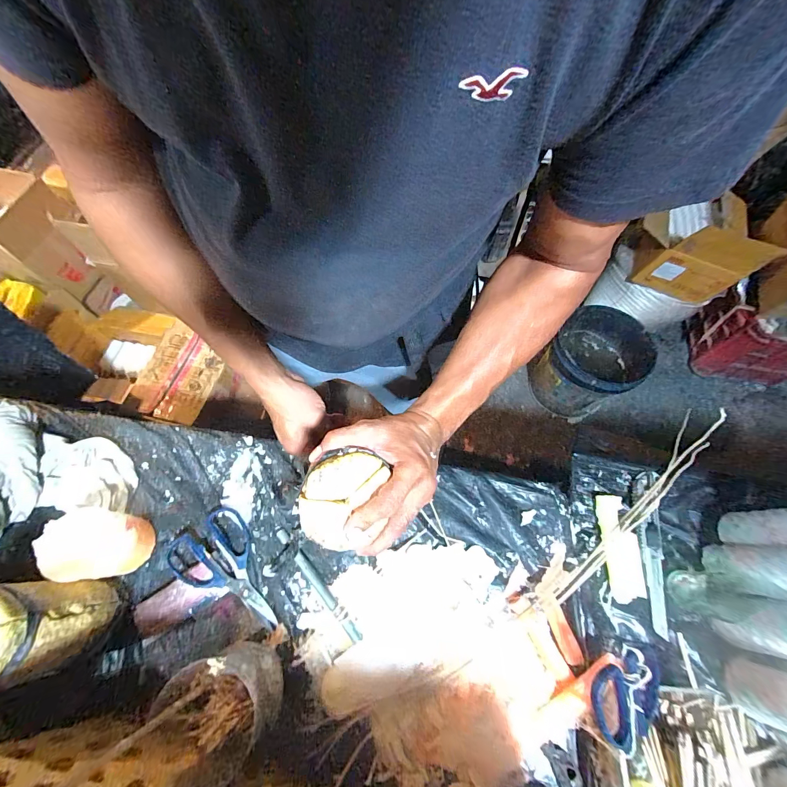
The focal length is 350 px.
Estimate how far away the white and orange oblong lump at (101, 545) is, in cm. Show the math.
Edge pixels: (32, 549), (156, 538)
True span across the view ≈ 14.9 cm
Span in pixels = √((156 - 32)² + (549 - 538)²) = 124 px
Depth = focal length × true span / span in pixels = 350 × 14.9 / 124 = 42.1 cm
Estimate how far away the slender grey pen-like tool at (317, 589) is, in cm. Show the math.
Edge pixels: (278, 529), (358, 640)
True span across the view ≈ 17.1 cm
Span in pixels = √((358 - 278)² + (640 - 529)²) = 137 px
Depth = focal length × true span / span in pixels = 350 × 17.1 / 137 = 43.7 cm
